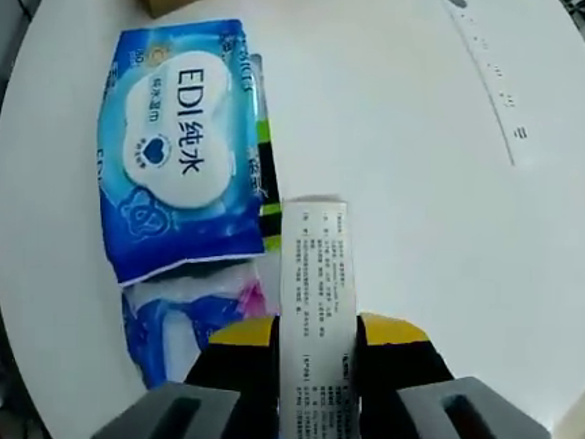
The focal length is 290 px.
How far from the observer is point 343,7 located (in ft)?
0.759

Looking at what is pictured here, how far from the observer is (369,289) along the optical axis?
20.7cm

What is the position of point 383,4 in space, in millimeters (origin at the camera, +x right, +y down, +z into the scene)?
(98, -237, 239)

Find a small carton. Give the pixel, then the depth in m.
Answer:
(317,332), 0.093 m

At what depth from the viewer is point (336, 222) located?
0.352ft

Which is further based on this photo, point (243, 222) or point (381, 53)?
point (381, 53)

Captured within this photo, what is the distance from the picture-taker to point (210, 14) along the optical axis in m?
0.213

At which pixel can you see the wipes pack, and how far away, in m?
(182, 151), 0.160 m

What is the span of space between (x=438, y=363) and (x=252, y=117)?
0.161 m

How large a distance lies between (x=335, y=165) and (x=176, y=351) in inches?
6.58

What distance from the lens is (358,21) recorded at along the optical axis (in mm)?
232

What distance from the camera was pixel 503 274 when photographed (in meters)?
0.225

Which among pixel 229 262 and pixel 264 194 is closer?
pixel 229 262

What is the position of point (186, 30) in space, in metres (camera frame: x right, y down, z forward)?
(-0.082, -0.135, 0.166)

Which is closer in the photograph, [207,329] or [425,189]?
[207,329]

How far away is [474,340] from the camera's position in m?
0.215

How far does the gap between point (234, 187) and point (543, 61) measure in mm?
518

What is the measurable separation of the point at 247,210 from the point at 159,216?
2.12 inches

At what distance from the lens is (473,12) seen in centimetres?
26.2
